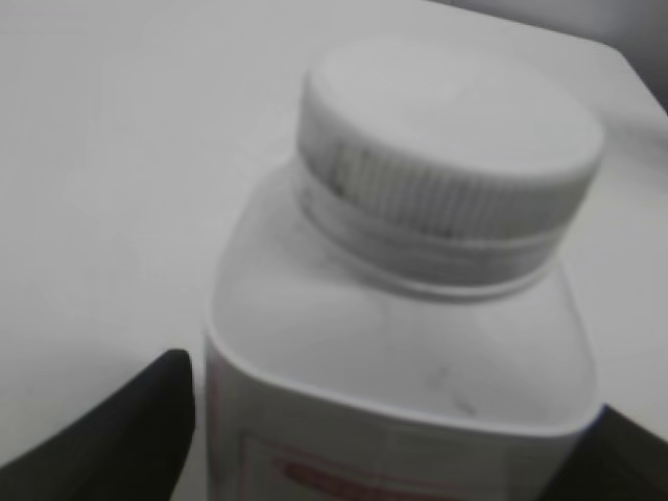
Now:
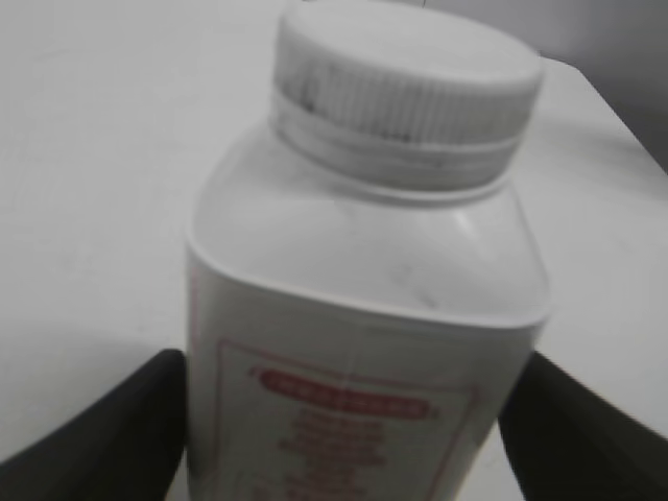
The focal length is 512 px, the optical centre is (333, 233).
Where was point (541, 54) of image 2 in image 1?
[578, 35]
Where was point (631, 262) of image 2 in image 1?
out of view
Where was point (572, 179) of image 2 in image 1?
[608, 175]
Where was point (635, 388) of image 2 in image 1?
out of view
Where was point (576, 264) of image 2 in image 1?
[609, 272]
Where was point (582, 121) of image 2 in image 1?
[621, 110]
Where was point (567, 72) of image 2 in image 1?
[605, 55]
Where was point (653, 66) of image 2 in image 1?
out of view
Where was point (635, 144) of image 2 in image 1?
out of view
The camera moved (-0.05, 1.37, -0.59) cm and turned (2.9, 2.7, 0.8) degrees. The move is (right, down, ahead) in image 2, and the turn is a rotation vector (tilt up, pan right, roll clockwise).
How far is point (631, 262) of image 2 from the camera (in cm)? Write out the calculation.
In image 1: out of view, so can't triangulate
Estimated depth ≈ 26.9 cm
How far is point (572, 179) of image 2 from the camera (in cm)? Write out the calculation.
In image 1: (608, 175)
Lens distortion: small
Corrected for the turn = (608, 175) rotated by (-2.9, -2.7, -0.8) degrees = (576, 199)
Disparity in y = 199 - 179 = 20 px
Pixels from centre = 199 - 233 = -34 px
Depth = (focal length · move down - pixels from centre · move ahead) / disparity = (512 · 1.37 - (-34) · (-0.59)) / 20 = (701.44 - 20.06) / 20 = 681.38 / 20 = 34.1 cm
